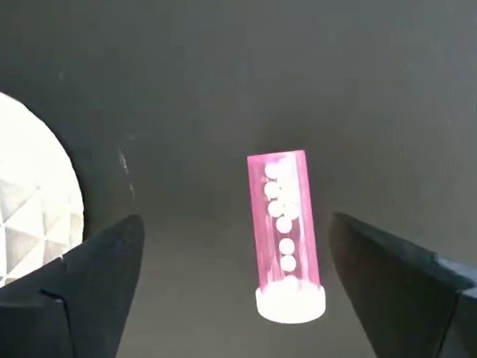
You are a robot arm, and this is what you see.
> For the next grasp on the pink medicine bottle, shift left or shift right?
The pink medicine bottle lies to the gripper's right.
